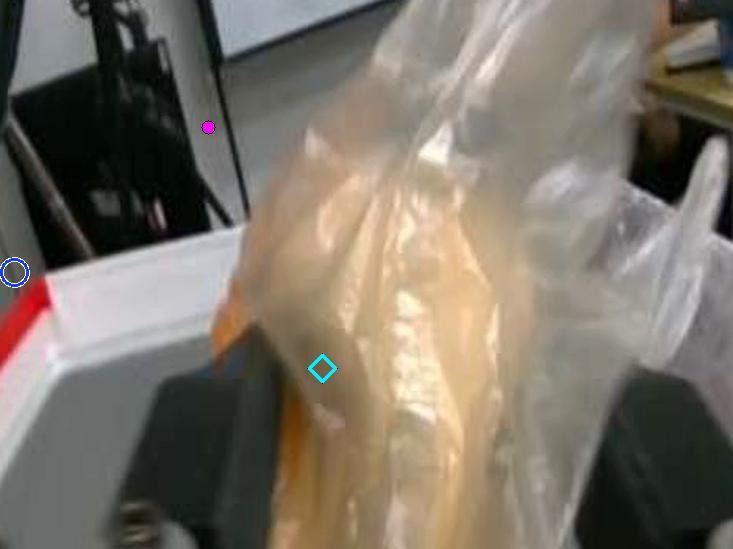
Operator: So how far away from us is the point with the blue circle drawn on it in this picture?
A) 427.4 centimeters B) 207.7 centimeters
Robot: B
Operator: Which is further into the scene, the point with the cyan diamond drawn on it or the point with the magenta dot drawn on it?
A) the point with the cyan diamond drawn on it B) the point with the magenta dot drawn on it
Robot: B
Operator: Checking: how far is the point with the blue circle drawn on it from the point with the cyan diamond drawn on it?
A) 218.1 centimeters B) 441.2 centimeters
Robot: A
